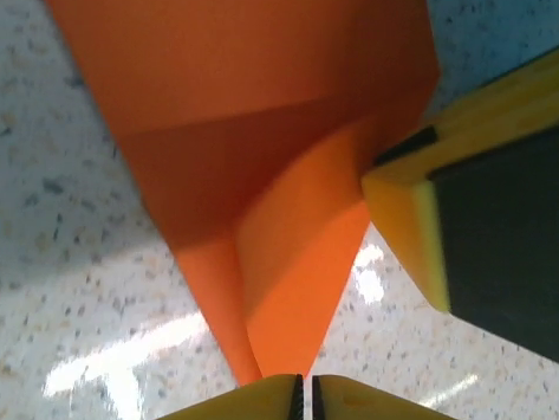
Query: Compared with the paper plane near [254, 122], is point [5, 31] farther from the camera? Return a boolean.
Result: False
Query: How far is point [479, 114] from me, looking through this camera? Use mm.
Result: The camera is 115 mm from point [479, 114].
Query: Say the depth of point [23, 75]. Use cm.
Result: Its depth is about 11.1 cm.
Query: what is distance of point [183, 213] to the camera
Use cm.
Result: Depth: 12.9 cm.
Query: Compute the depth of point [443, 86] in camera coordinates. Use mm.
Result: Roughly 147 mm from the viewpoint.
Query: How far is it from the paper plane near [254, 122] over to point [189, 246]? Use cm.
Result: The distance is about 3.9 cm.
